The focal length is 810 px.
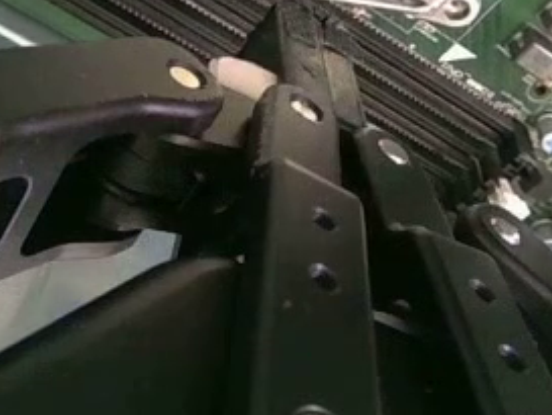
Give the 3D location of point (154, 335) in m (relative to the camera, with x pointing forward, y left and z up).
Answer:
(0.076, 0.011, -0.012)

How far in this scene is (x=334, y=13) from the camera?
184 millimetres

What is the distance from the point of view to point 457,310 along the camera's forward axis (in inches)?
3.57

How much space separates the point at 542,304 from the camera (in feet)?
0.358

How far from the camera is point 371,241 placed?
0.355 feet

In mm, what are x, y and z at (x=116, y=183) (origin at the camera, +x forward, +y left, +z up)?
(107, 21, 3)

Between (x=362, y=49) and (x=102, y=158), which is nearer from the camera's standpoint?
(x=102, y=158)

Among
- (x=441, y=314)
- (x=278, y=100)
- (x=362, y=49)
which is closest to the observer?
(x=441, y=314)

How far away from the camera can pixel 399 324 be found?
96 mm

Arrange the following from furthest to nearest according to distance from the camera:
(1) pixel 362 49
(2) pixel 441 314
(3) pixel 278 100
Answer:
(1) pixel 362 49, (3) pixel 278 100, (2) pixel 441 314

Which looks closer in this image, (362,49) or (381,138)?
(381,138)

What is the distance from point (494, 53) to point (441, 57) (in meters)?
0.012

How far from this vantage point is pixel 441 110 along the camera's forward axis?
7.89 inches

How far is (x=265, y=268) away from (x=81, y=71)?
0.117ft

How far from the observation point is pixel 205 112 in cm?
10.8

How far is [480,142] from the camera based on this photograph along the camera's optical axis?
8.06 inches

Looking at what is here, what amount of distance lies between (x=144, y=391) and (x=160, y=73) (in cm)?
5.0

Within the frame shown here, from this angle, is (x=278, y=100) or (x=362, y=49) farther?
(x=362, y=49)

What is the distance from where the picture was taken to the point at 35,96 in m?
0.089

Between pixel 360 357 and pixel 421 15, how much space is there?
0.123 metres

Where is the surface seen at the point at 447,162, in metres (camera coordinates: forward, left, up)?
(0.210, -0.044, 0.012)

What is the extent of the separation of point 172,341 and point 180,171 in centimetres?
3.8
